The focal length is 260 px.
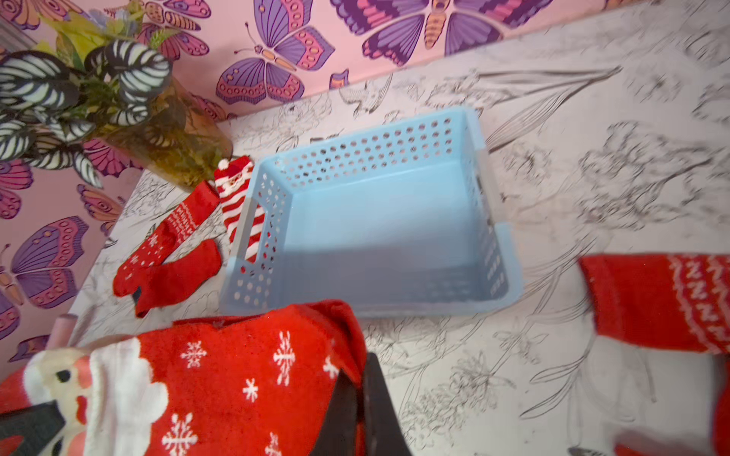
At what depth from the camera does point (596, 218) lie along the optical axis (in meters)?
0.274

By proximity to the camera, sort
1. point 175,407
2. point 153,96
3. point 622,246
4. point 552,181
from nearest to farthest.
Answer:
point 175,407
point 622,246
point 552,181
point 153,96

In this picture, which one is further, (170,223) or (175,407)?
(170,223)

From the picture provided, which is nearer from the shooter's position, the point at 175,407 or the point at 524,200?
the point at 175,407

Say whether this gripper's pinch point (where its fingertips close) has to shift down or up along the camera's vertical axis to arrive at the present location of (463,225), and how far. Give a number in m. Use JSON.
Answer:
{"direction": "up", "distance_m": 0.049}

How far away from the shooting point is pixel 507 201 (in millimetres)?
312

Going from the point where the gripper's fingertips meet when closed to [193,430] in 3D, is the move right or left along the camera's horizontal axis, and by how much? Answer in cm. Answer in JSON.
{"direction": "left", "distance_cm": 8.6}

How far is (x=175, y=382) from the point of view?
0.141m

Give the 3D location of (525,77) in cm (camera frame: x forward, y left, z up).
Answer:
(38.9, -25.3, 20.7)

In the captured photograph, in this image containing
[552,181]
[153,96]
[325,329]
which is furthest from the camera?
[153,96]

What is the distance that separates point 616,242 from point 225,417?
36.1 centimetres

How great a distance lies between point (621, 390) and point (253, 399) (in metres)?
0.289

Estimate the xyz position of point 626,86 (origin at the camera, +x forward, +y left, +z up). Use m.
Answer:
(0.329, -0.345, 0.164)

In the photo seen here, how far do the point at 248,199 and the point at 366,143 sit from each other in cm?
17.1

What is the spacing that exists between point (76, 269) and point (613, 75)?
1.048m

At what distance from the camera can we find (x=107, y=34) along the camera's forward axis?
0.348 m

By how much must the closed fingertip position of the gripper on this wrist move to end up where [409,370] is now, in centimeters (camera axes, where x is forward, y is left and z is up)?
(17.3, -5.2, -9.3)

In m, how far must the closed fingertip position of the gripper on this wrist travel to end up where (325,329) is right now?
0.019

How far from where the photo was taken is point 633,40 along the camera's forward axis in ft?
1.167

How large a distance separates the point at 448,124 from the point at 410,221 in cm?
11.9

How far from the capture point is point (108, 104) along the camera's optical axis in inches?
13.40

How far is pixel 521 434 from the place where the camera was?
220mm

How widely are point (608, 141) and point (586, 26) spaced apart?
0.216 metres

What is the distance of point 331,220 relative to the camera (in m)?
0.382

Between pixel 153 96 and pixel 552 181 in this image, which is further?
pixel 153 96

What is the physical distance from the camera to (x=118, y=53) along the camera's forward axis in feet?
1.002

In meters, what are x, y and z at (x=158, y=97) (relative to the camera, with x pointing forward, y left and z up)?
(0.359, 0.280, 0.166)
